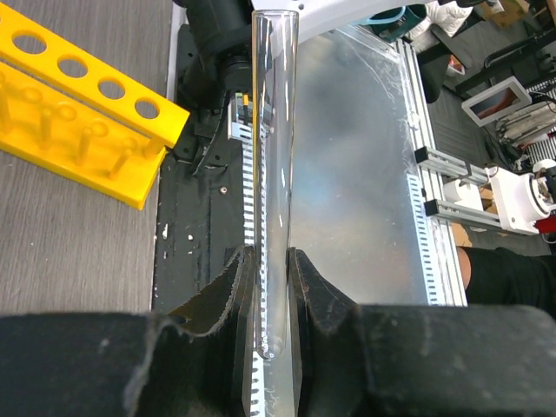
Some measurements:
Q: Can you tell me which is farther away, the spot at pixel (375, 155) or the spot at pixel (509, 355)?
[A] the spot at pixel (509, 355) [B] the spot at pixel (375, 155)
A: B
Q: Can you tell me which is farther away, the spot at pixel (420, 282) or the spot at pixel (35, 84)?
[A] the spot at pixel (35, 84) [B] the spot at pixel (420, 282)
A: B
Q: Can you tell me which is farther away, the spot at pixel (326, 154) or the spot at pixel (504, 24)?
[A] the spot at pixel (504, 24) [B] the spot at pixel (326, 154)
A: A
Q: How much distance separates the camera from the spot at pixel (479, 83)?
[A] 188.3 cm [B] 296.0 cm
A: B
